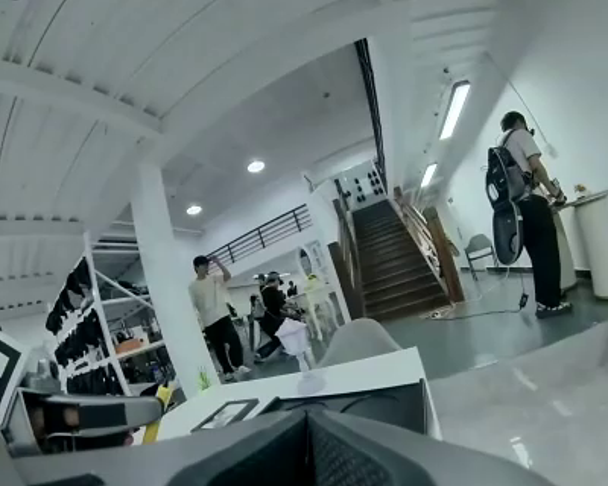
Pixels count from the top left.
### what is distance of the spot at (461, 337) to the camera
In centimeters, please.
155

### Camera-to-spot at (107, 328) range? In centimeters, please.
133

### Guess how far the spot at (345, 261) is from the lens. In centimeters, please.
343

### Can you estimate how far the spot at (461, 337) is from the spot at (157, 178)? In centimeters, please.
316

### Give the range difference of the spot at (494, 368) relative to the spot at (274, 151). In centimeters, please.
-657

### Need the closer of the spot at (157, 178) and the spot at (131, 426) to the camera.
spot at (131, 426)

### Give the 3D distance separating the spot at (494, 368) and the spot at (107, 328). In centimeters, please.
266

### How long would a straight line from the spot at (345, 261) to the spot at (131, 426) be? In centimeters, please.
340

